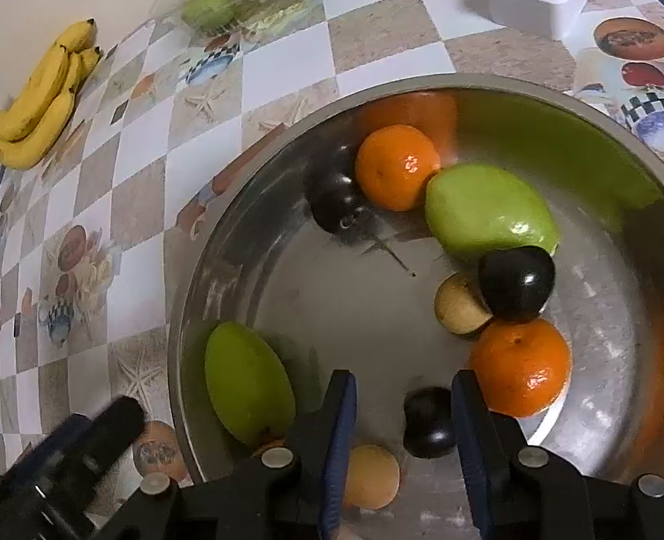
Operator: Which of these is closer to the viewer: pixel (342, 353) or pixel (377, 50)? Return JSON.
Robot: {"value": "pixel (342, 353)"}
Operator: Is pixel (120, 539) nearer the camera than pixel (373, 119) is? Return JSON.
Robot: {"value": true}
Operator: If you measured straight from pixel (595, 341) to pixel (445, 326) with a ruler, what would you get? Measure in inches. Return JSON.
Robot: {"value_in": 2.5}
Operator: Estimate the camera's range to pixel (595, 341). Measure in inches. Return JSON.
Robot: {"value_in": 5.3}
